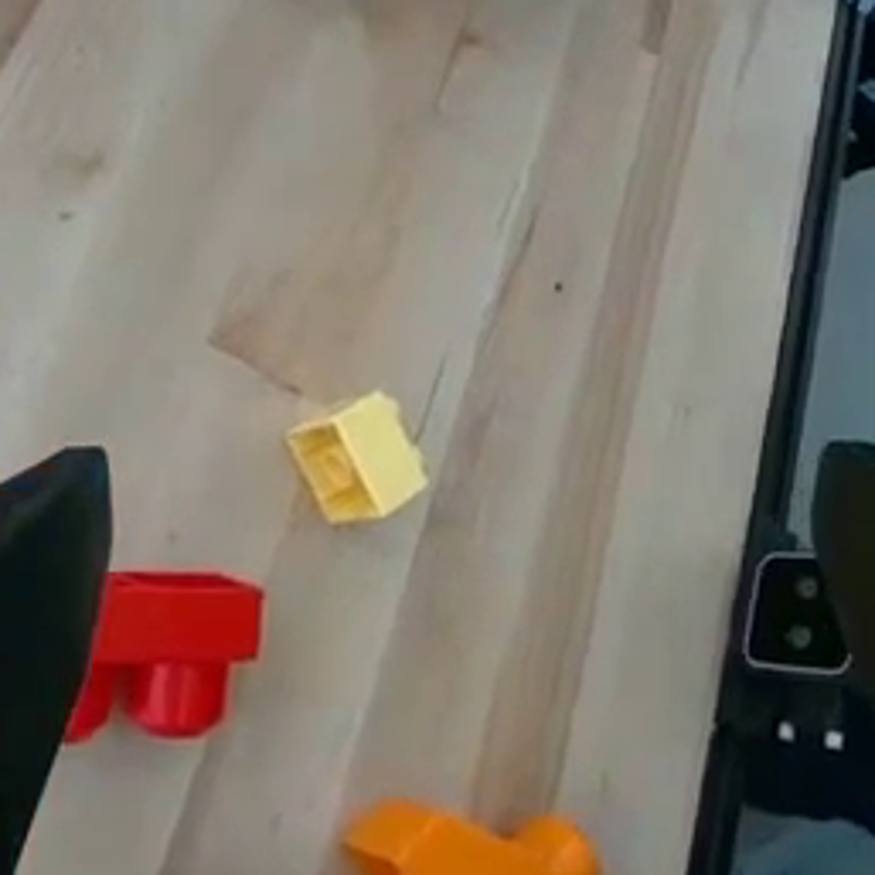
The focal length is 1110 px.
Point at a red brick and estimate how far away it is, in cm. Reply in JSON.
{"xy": [168, 645], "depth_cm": 27.4}
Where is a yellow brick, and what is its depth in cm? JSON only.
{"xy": [355, 457], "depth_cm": 31.2}
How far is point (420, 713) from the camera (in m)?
0.339
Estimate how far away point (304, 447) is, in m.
0.333
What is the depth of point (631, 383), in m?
0.415
